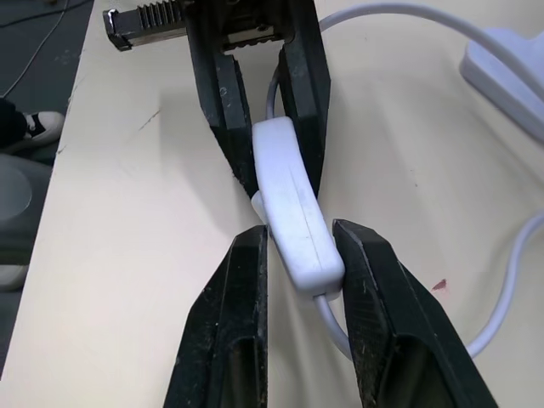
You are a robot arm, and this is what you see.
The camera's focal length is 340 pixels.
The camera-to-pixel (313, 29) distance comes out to 5 inches.
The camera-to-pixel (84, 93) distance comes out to 7 inches.
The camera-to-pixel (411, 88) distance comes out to 7 inches.
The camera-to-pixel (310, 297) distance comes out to 3 inches.
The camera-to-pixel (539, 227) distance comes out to 6 inches.
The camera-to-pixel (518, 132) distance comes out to 7 inches.
